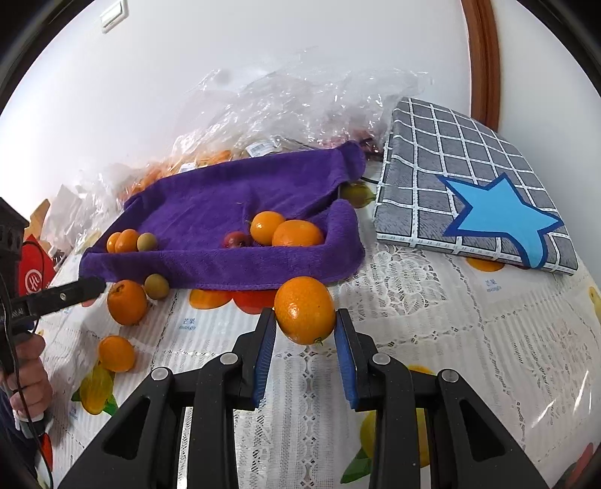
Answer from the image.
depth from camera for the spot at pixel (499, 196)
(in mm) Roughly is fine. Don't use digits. One hundred eighty-five millimetres.
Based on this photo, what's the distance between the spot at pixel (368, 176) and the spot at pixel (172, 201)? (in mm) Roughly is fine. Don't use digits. Three hundred sixteen millimetres.
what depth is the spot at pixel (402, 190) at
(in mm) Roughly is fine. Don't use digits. Two hundred twenty-one millimetres.
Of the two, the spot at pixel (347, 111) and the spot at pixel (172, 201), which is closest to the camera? The spot at pixel (347, 111).
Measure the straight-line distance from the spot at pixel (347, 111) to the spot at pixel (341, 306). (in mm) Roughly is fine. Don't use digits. Two hundred eighty-two millimetres.
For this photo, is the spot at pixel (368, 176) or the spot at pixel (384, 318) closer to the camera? The spot at pixel (384, 318).
